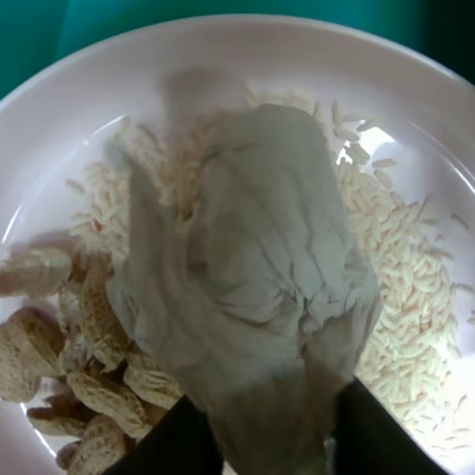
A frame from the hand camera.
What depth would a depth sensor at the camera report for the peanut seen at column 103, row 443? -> 0.12 metres
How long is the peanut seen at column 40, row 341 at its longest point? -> 0.02 metres
